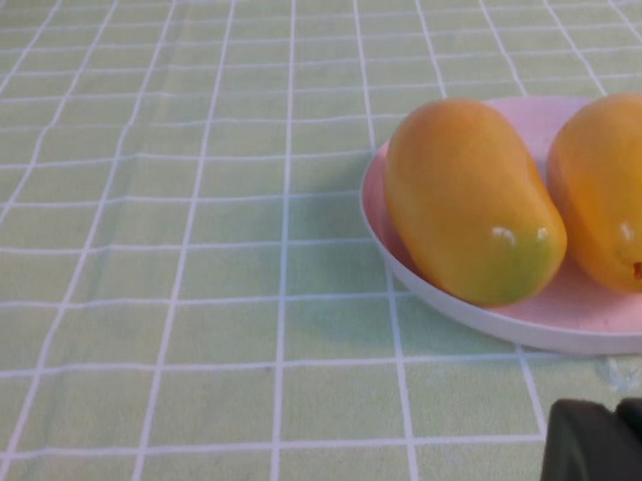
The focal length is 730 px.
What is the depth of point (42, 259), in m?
0.352
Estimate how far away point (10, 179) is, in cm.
40.6
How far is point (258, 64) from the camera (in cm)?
50.0
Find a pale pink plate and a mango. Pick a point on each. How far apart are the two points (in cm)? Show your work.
Pale pink plate: at (576, 317), depth ≈ 30.0 cm
Mango: at (479, 226), depth ≈ 27.0 cm
Offset across the image ≈ 5.7 cm
Depth offset = 30.0 - 27.0 = 3.0 cm
Straight-line distance = √(offset across the image² + depth offset²) = √(5.7² + 3.0²) = 6.4 cm
